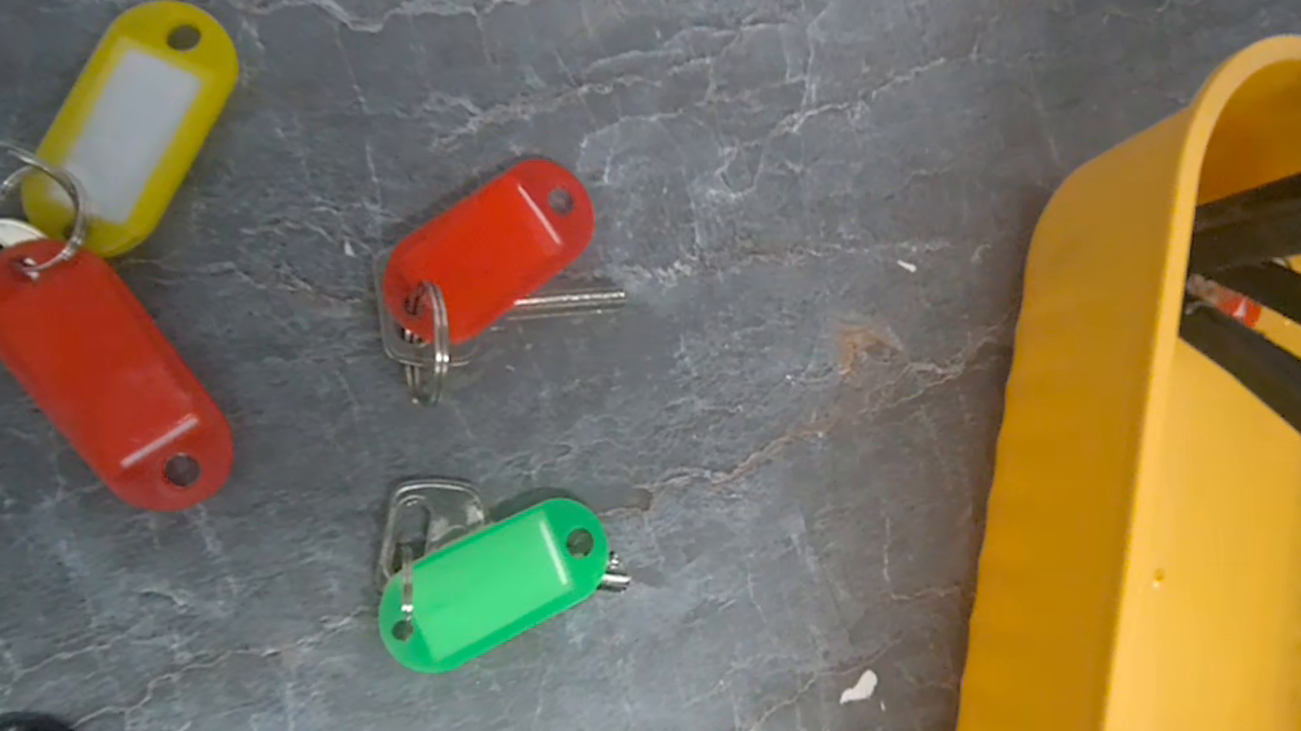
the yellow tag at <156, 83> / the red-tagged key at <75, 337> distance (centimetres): 4.6
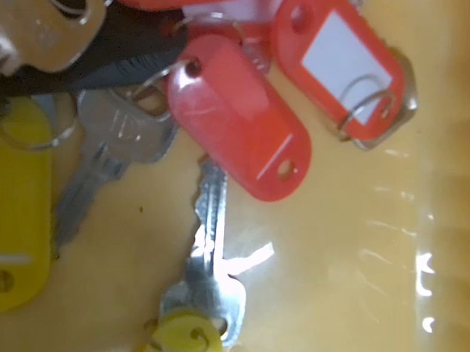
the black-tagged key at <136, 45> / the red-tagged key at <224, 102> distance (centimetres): 2.3
